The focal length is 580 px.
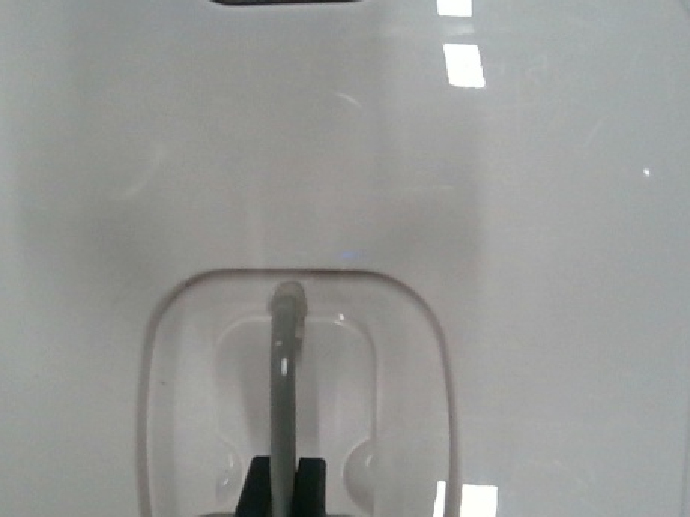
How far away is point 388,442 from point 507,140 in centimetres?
9.2

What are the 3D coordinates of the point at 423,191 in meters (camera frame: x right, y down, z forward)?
(0.022, -0.018, 0.164)

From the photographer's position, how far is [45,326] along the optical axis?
0.171m

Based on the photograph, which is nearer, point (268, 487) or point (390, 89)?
point (268, 487)

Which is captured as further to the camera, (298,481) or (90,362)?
(90,362)

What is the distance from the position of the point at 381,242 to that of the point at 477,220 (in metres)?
0.027

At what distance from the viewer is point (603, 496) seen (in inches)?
6.59

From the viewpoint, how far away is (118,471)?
17.3 centimetres

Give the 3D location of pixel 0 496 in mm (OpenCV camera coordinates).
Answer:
(-109, 75, 175)

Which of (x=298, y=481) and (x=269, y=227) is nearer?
(x=298, y=481)

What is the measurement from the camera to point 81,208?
16.8cm

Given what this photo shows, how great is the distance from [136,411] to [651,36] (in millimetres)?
179

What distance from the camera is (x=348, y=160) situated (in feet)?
0.538

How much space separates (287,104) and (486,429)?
4.27 inches

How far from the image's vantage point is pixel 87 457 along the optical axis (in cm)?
17.3

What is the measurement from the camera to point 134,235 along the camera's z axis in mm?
168

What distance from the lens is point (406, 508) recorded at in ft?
0.562

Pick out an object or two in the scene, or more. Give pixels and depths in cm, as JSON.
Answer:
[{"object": "thin grey handle", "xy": [286, 374], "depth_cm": 16.3}]
